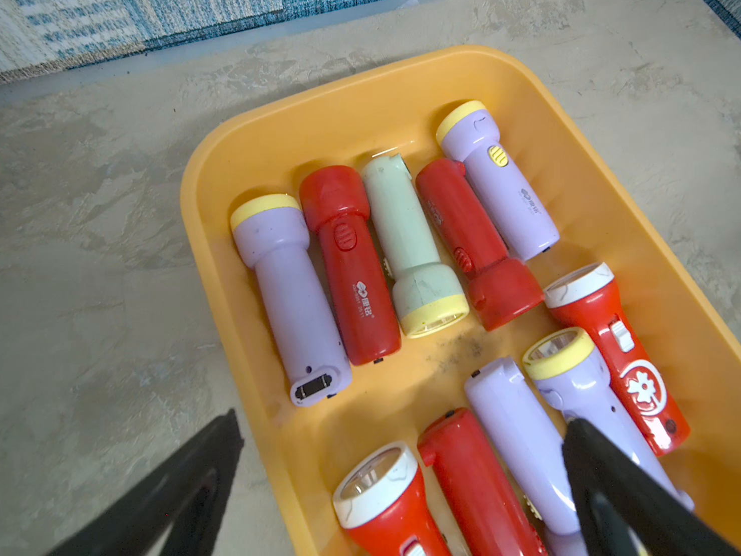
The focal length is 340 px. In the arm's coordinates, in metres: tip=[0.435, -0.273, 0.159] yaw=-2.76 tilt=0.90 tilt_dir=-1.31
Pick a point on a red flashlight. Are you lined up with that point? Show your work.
Red flashlight: at (506, 293)
Spot straight below the gripper: (378, 422)
Error right in the picture ≈ 0.076 m
Error up in the picture ≈ 0.070 m
Picture right, in the arm's axes = (cos(yaw), sin(yaw)) = (cos(-2.76), sin(-2.76)) = (-0.928, -0.372)
Picture up, in the arm's axes = (-sin(yaw), cos(yaw)) = (0.372, -0.928)
Move = error right × picture right + error up × picture up = 0.076 × (-0.928, -0.372) + 0.070 × (0.372, -0.928) = (-0.044, -0.093) m
Goal = tip + move = (0.435, -0.273) + (-0.044, -0.093) = (0.391, -0.366) m
Distance to move = √((-0.044)² + (-0.093)²) = 0.103 m
Lined up (within 0.02 m)? 0.103 ≥ 0.02, so no
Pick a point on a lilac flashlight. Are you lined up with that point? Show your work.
Lilac flashlight: at (268, 224)
Spot straight below the gripper: (378, 422)
Error right in the picture ≈ -0.074 m
Error up in the picture ≈ 0.104 m
Picture right, in the arm's axes = (cos(yaw), sin(yaw)) = (cos(-2.76), sin(-2.76)) = (-0.928, -0.372)
Picture up, in the arm's axes = (-sin(yaw), cos(yaw)) = (0.372, -0.928)
Move = error right × picture right + error up × picture up = -0.074 × (-0.928, -0.372) + 0.104 × (0.372, -0.928) = (0.107, -0.069) m
Goal = tip + move = (0.435, -0.273) + (0.107, -0.069) = (0.542, -0.342) m
Distance to move = √(0.107² + (-0.069)²) = 0.127 m
Lined up (within 0.02 m)? 0.127 ≥ 0.02, so no
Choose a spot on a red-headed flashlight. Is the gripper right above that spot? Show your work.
Red-headed flashlight: at (499, 532)
Spot straight below the gripper: (378, 422)
Error right in the picture ≈ 0.063 m
Error up in the picture ≈ -0.049 m
Picture right, in the arm's axes = (cos(yaw), sin(yaw)) = (cos(-2.76), sin(-2.76)) = (-0.928, -0.372)
Picture up, in the arm's axes = (-sin(yaw), cos(yaw)) = (0.372, -0.928)
Move = error right × picture right + error up × picture up = 0.063 × (-0.928, -0.372) + (-0.049) × (0.372, -0.928) = (-0.077, 0.022) m
Goal = tip + move = (0.435, -0.273) + (-0.077, 0.022) = (0.358, -0.251) m
Distance to move = √((-0.077)² + 0.022²) = 0.080 m
Lined up (within 0.02 m)? 0.080 ≥ 0.02, so no
